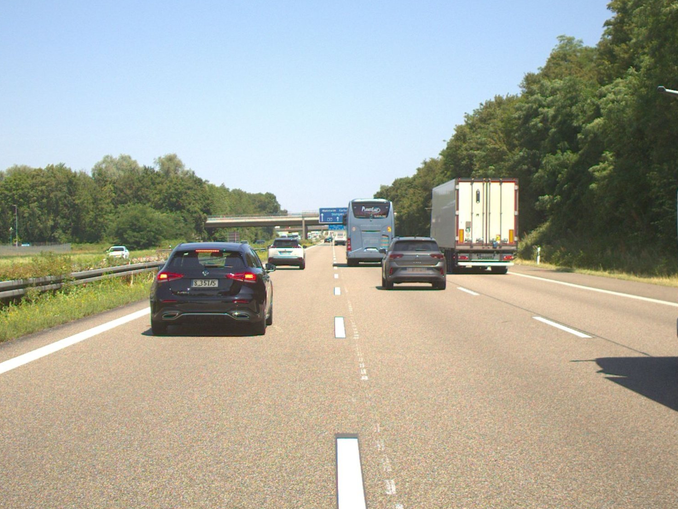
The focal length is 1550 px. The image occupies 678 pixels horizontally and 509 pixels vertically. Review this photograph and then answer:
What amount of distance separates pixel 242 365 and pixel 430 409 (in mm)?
5160

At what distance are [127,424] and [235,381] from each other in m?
3.94

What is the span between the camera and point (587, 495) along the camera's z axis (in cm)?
926

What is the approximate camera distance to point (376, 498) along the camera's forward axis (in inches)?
357

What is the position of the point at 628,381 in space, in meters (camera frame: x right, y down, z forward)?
(3.06, 1.33, 16.42)

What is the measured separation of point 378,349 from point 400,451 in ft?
32.5

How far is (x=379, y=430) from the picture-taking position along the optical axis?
12.3m

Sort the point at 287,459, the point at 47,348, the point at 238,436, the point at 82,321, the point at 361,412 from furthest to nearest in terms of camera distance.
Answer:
the point at 82,321
the point at 47,348
the point at 361,412
the point at 238,436
the point at 287,459

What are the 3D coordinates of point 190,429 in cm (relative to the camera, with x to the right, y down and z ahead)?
(-117, 137, 1227)

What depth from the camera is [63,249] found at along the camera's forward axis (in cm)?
3659

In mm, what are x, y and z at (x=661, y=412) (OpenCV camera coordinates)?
(2815, 1366, 13590)

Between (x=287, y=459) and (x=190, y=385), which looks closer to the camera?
(x=287, y=459)

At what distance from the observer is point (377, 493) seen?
917cm

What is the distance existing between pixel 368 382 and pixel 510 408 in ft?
8.99

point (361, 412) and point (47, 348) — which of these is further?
point (47, 348)

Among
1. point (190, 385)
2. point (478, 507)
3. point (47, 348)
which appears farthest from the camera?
point (47, 348)

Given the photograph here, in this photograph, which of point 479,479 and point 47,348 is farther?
point 47,348

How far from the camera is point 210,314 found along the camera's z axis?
855 inches

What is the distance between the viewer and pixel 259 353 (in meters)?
20.2

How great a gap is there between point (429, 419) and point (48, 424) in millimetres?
3141

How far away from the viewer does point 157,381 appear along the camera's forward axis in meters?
16.3

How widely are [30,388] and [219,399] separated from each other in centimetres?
211

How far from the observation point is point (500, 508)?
28.6ft
